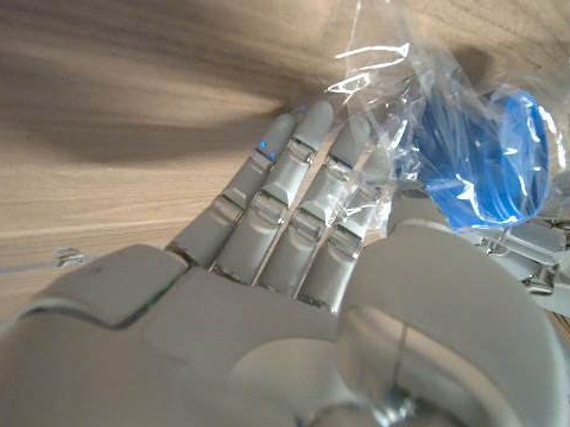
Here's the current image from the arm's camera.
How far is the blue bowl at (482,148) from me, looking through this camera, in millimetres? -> 126 millimetres
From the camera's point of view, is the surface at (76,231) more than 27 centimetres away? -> No
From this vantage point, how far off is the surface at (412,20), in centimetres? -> 10.1 centimetres
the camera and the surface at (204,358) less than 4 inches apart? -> Yes
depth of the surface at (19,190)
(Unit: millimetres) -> 128 millimetres
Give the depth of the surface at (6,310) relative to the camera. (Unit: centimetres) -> 30.2 centimetres
